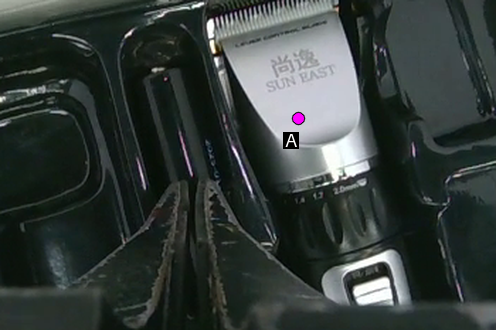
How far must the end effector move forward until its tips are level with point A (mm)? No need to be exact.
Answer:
23 mm
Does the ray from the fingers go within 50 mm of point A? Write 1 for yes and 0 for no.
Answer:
1
